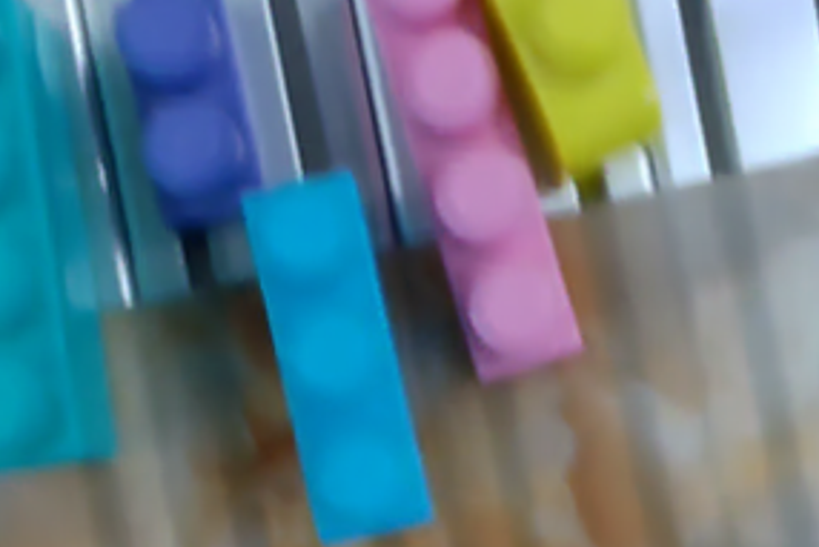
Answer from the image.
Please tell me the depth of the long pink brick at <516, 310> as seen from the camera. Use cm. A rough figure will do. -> ~35 cm.
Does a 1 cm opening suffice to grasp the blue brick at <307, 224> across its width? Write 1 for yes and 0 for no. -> 0
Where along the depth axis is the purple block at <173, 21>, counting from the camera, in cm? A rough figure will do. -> ~35 cm.
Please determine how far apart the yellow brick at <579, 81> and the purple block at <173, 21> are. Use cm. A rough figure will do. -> ~11 cm.
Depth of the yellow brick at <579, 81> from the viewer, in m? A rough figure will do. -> ~0.34 m.
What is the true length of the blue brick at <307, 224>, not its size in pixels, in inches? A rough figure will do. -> ~4 in.
